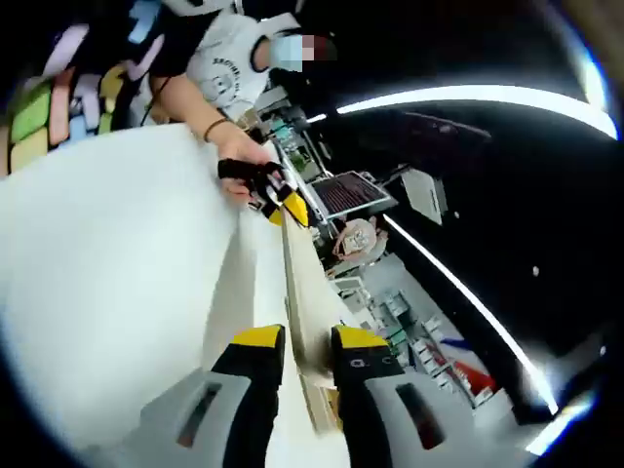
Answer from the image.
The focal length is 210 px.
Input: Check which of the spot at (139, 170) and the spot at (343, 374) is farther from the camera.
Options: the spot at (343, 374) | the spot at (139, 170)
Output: the spot at (139, 170)
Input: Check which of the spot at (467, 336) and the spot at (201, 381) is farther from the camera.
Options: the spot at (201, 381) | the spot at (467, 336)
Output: the spot at (467, 336)
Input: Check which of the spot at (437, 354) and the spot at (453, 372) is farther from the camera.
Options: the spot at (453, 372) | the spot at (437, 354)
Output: the spot at (437, 354)
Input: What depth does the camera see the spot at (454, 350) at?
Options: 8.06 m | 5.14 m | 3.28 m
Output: 3.28 m
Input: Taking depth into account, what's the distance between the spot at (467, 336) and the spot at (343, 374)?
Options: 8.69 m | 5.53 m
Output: 5.53 m
